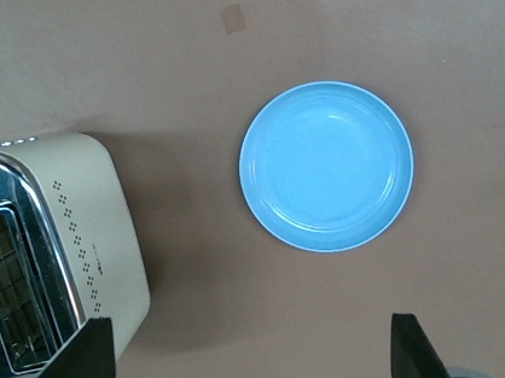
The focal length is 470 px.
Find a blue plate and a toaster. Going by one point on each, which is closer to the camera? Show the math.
Blue plate: pixel (326, 167), depth ≈ 54.9 cm
Toaster: pixel (76, 242), depth ≈ 41.6 cm
Compare the depths: 41.6 < 54.9
Answer: toaster
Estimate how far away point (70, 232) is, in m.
0.412
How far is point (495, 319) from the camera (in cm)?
58.1
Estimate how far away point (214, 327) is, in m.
0.585
